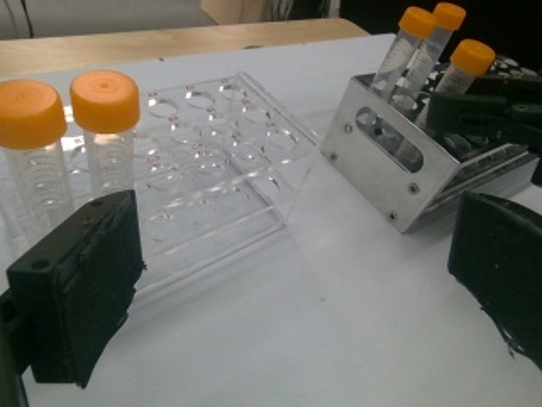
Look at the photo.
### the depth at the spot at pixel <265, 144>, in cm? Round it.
~20 centimeters.

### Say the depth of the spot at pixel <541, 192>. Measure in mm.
~373 millimeters.

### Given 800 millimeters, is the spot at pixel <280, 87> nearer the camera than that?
Yes.

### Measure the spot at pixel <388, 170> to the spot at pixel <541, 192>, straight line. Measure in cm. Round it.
~21 centimeters.

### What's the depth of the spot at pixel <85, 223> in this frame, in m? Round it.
~0.08 meters.

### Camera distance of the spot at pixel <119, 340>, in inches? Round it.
~7 inches.

